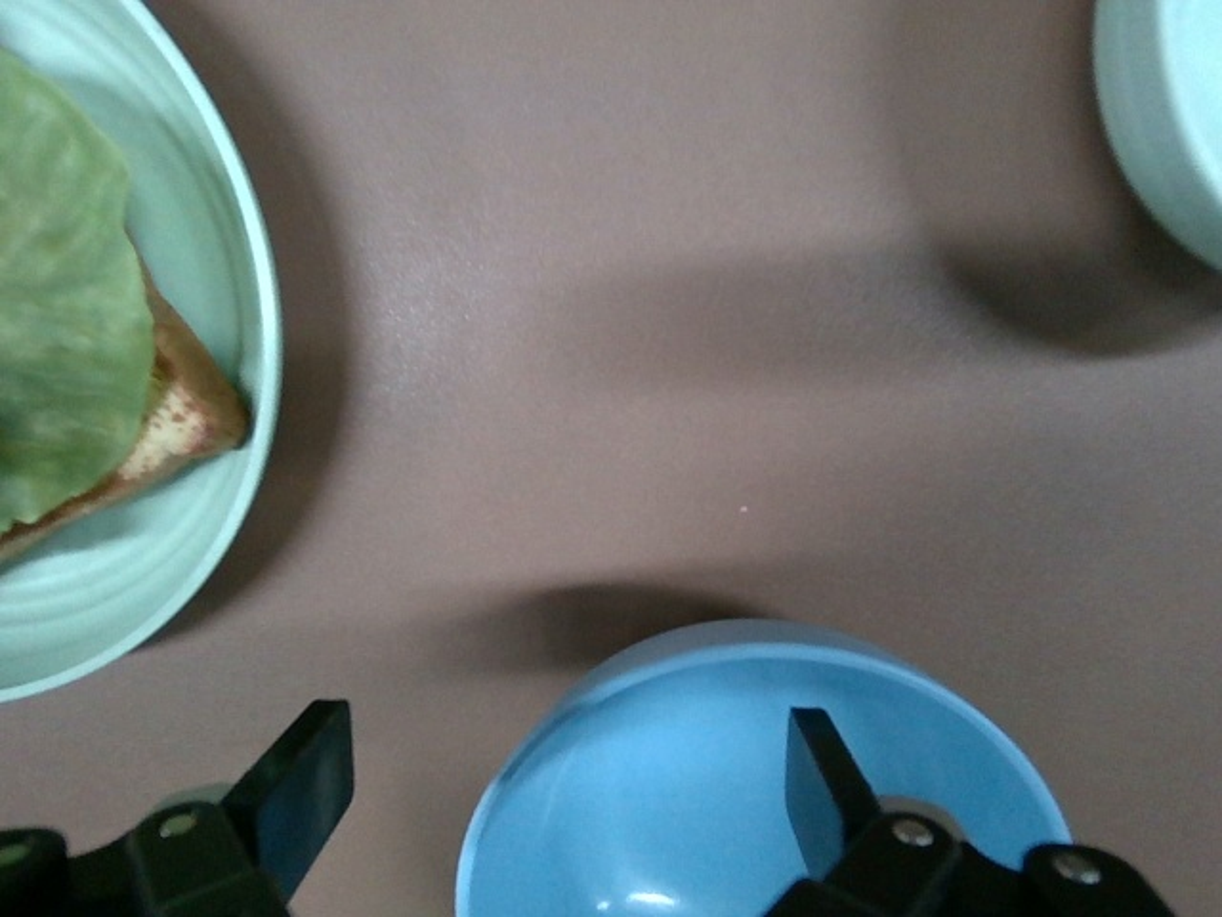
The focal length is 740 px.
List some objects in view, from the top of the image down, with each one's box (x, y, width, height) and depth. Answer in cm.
- light green plate: [0, 0, 281, 701], 20.1 cm
- light mint cup: [1094, 0, 128, 269], 12.7 cm
- green lettuce leaf: [0, 50, 155, 483], 15.8 cm
- bread slice: [0, 271, 250, 291], 17.1 cm
- blue bowl: [456, 621, 613, 296], 20.1 cm

